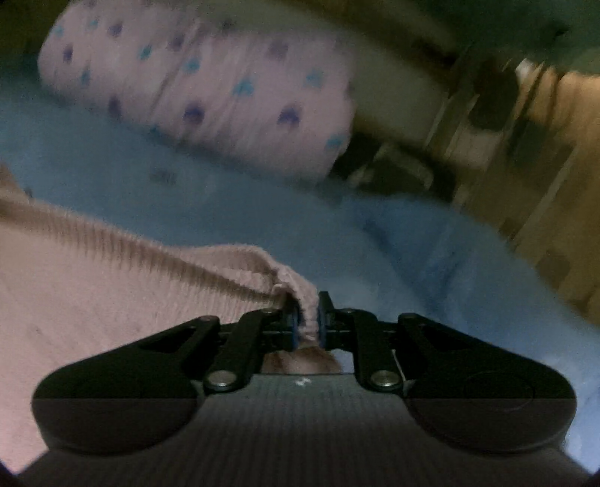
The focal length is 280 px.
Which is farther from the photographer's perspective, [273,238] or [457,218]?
[457,218]

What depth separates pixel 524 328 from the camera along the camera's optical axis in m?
0.26

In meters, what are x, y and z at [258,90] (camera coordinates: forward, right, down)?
(0.481, -0.088, -0.274)

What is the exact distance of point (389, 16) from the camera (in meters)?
0.84

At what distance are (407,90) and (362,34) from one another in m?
0.31

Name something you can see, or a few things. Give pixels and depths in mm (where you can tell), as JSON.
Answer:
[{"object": "pink garment", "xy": [94, 292]}, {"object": "blue sheet", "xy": [338, 232], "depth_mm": 476}]

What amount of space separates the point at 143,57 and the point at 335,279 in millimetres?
571

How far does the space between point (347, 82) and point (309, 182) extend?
0.24 meters

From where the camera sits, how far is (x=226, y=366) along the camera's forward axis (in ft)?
0.20

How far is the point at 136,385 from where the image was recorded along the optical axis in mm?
47

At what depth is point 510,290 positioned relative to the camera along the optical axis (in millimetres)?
334

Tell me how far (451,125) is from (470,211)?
476 millimetres

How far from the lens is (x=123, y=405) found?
4.0cm

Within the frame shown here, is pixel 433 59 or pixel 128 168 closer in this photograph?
pixel 128 168

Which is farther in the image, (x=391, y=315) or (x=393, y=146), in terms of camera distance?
(x=393, y=146)

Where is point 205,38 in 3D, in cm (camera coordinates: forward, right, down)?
(47.2, -21.5, -42.4)

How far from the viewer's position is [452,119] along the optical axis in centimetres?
105.0

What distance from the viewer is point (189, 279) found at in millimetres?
163
